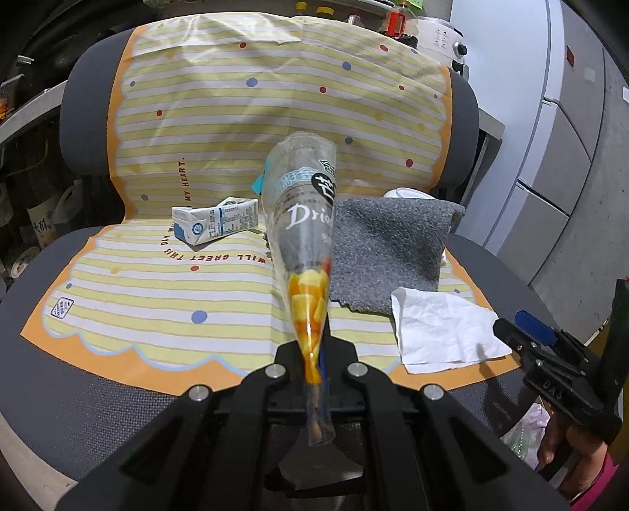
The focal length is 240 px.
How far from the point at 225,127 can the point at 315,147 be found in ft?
0.733

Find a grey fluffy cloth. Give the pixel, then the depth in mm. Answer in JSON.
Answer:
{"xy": [389, 248], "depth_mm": 267}

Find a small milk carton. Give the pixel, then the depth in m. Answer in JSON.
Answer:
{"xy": [216, 224], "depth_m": 0.274}

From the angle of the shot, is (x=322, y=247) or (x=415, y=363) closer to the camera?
(x=322, y=247)

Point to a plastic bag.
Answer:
(527, 436)

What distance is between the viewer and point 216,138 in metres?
0.281

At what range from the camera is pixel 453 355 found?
195mm

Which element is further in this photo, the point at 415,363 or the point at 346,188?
the point at 346,188

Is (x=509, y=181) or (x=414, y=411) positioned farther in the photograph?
(x=509, y=181)

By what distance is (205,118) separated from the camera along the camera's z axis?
262 mm

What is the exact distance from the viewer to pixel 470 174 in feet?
1.755

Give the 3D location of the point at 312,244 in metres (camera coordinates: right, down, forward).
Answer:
(0.000, -0.008, 0.097)

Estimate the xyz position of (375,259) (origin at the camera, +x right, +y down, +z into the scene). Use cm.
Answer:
(6.8, -0.7, 26.3)

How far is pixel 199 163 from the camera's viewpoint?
299 millimetres

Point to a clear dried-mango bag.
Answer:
(305,244)

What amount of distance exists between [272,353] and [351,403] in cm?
11.4

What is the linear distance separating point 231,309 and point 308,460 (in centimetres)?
13.9

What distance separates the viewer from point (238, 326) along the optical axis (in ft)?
0.618

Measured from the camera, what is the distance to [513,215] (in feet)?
1.542

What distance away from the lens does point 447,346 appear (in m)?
0.198
